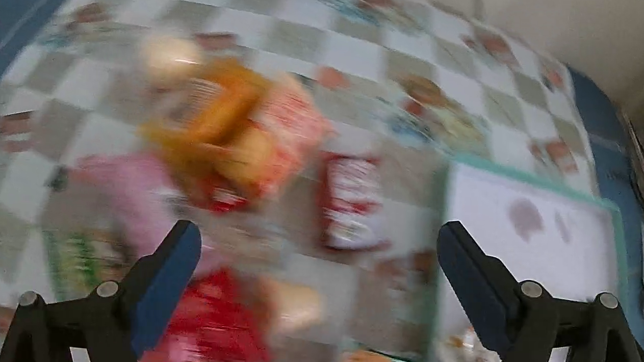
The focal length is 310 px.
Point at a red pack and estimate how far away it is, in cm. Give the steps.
Location: (352, 201)
Opposite edges: (349, 155), (354, 251)
Apparent size = √((354 − 349)² + (251 − 155)²) = 96 px
Real size ≈ 7.2 cm
Depth = focal length × real size / apparent size = 310 × 7.2 / 96 = 23.2 cm
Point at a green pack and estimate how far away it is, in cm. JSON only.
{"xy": [79, 257], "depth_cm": 16.1}
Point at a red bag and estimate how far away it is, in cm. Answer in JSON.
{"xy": [211, 329], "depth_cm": 14.8}
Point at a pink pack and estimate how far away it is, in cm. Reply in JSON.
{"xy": [135, 191], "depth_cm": 18.1}
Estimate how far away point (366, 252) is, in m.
0.227
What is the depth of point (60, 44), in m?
0.279
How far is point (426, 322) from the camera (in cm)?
20.2
